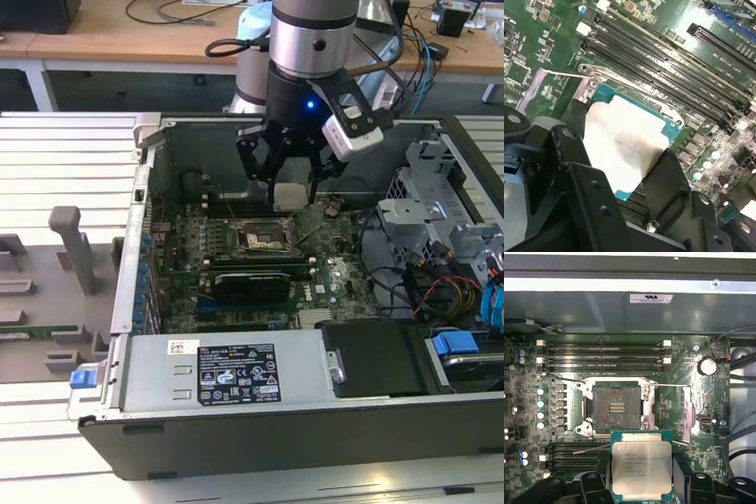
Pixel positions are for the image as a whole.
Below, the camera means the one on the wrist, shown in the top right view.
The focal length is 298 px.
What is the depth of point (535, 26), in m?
0.225
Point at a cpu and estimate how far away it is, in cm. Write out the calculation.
Position in the image: (620, 144)
Edge pixels: (585, 116), (650, 166)
Span in pixels = sqrt((650 - 585)^2 + (166 - 116)^2) = 82 px
True span: about 4.0 cm
Depth = focal length * true span / span in pixels = 298 * 4.0 / 82 = 14.5 cm
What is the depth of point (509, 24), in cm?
22.5
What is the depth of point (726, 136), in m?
0.268
